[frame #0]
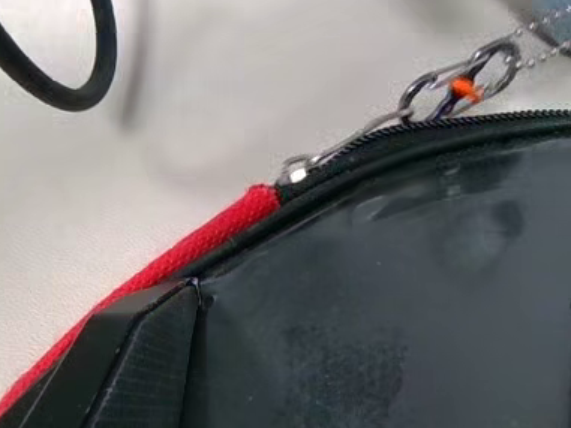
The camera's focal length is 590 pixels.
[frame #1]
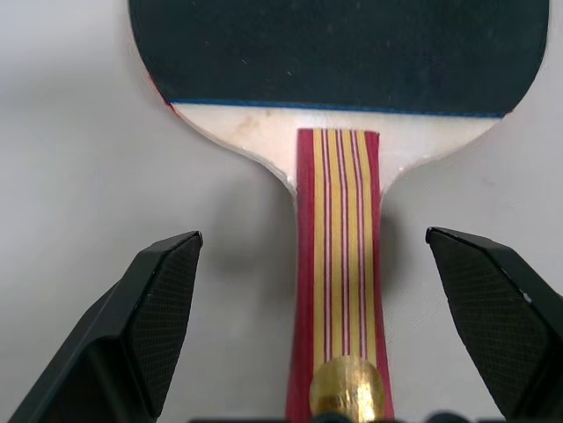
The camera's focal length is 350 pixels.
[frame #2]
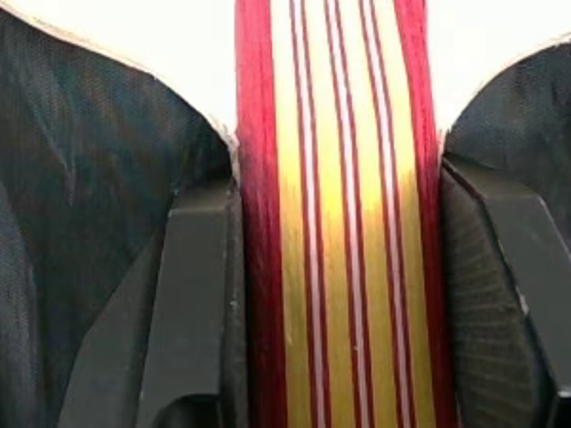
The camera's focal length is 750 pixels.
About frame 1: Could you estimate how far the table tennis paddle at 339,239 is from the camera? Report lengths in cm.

10.4 centimetres

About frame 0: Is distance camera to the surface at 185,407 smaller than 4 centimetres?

Nope

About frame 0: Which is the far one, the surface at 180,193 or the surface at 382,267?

The surface at 180,193

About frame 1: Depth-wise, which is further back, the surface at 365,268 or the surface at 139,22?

The surface at 139,22

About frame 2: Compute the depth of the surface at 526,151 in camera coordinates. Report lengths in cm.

10.7 centimetres

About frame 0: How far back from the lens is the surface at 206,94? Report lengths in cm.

15.6 centimetres

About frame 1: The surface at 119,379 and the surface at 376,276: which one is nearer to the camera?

The surface at 119,379

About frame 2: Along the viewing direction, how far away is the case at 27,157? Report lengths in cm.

10.5 centimetres

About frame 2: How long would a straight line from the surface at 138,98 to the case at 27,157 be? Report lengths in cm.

1.9 centimetres

